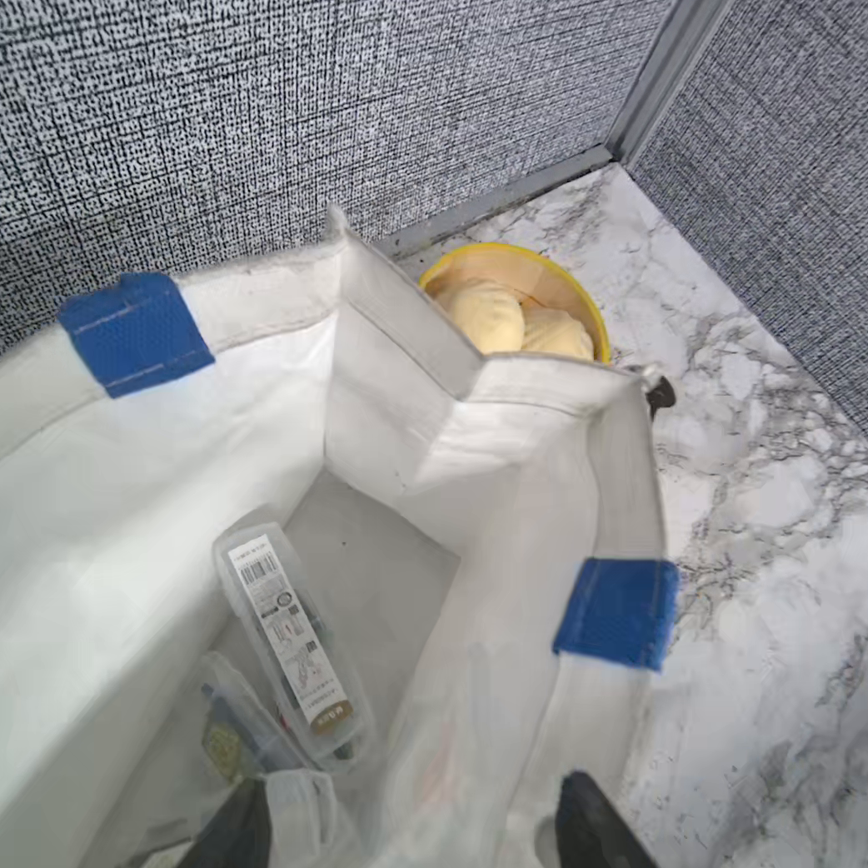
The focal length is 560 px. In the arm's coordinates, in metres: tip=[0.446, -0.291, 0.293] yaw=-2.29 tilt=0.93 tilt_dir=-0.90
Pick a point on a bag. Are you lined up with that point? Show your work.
Bag: pixel (3, 538)
Spot straight below the gripper: (307, 776)
Offset right in the image ≈ -0.121 m
Offset up in the image ≈ 0.075 m
Image right, in the arm's axes = (cos(yaw), sin(yaw)) = (cos(-2.29), sin(-2.29)) = (-0.659, -0.752)
Image up, in the arm's axes = (-sin(yaw), cos(yaw)) = (0.752, -0.659)
Move = offset right × image right + offset up × image up = -0.121 × (-0.659, -0.752) + 0.075 × (0.752, -0.659) = (0.136, 0.042) m
Goal = tip + move = (0.446, -0.291) + (0.136, 0.042) = (0.582, -0.249) m
Length of the move = √(0.136² + 0.042²) = 0.142 m
Lined up (within 0.02 m)? 0.142 ≥ 0.02, so no
